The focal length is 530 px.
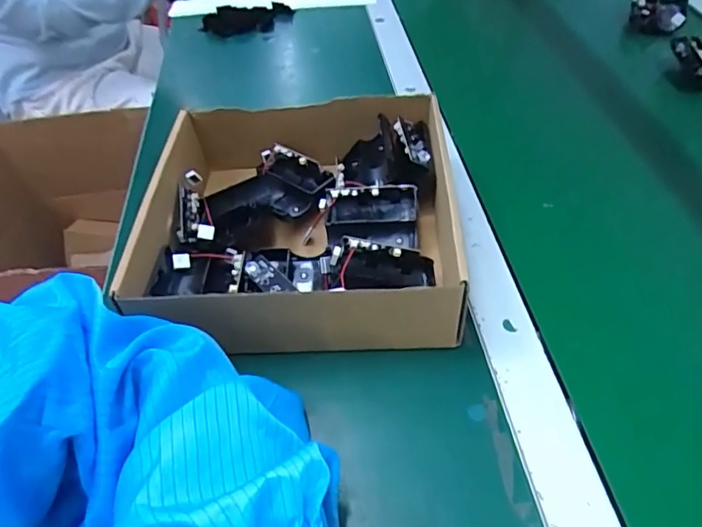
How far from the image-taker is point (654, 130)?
798 millimetres

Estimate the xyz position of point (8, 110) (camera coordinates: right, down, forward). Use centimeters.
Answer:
(-68.8, -30.7, 106.0)

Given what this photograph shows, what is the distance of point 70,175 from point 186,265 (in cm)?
81.4

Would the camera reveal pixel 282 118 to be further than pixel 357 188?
Yes

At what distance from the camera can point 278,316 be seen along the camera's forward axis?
359mm

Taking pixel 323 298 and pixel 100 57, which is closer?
pixel 323 298

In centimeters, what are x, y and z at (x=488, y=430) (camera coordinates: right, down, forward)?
(9.0, 10.9, 34.5)

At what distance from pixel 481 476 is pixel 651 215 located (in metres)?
0.749

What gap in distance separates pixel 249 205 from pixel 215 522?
26.4 centimetres

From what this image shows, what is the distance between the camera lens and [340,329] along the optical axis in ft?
1.212

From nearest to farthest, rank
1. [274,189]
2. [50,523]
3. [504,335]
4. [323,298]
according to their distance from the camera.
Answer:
1. [50,523]
2. [323,298]
3. [504,335]
4. [274,189]

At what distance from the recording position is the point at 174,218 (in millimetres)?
448

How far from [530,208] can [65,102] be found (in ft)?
3.085

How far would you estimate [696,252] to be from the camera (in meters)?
0.869

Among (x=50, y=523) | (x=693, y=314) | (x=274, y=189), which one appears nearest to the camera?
(x=50, y=523)

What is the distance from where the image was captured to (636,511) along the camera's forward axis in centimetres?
88.7

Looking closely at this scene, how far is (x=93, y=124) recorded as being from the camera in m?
1.060

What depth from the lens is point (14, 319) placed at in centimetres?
25.9

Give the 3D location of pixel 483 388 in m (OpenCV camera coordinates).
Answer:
(0.090, 0.086, 0.362)

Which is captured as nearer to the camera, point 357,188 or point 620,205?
point 357,188

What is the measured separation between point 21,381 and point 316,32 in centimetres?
71.9

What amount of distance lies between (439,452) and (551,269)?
30.36 inches

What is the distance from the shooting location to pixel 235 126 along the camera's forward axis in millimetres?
502
